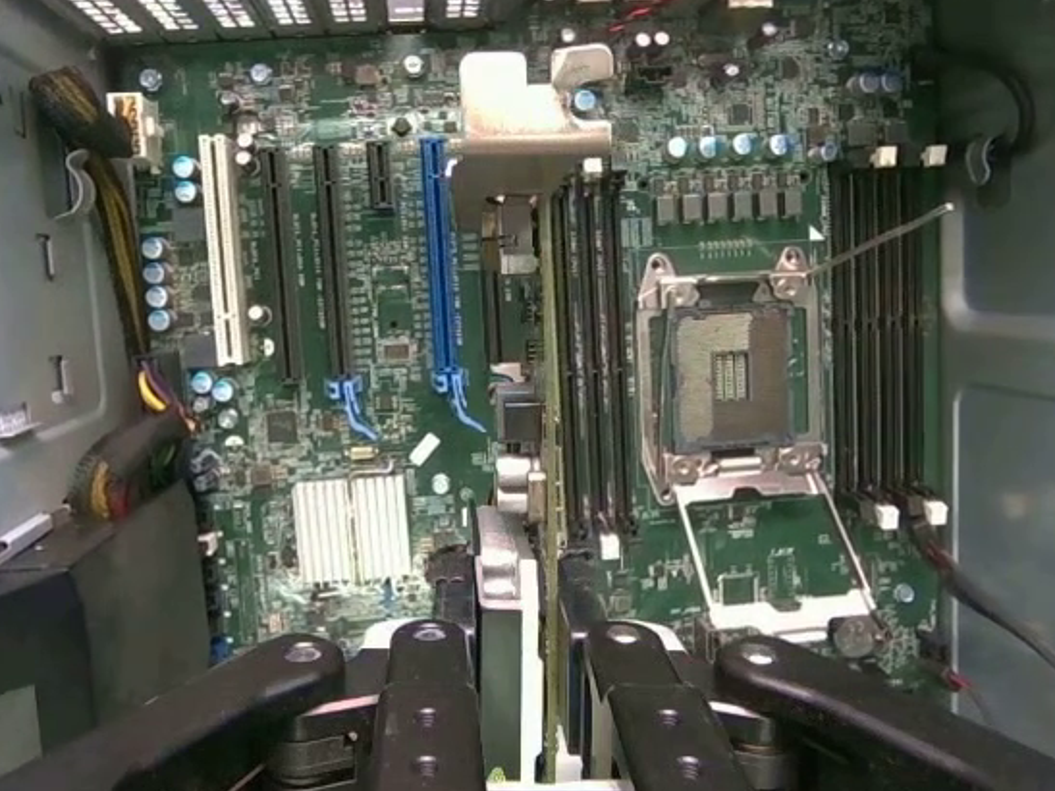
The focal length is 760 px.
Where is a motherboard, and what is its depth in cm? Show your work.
Position in the image: (382, 350)
Edges: (155, 345), (936, 327)
Size in the image = √((936 − 155)² + (345 − 327)²) = 781 px
Physical size ≈ 31.7 cm
Distance from the camera = focal length × physical size ÷ size in the image = 760 × 31.7 ÷ 781 = 30.8 cm
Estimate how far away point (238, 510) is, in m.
0.301
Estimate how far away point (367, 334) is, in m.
0.299
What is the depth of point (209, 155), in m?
0.277
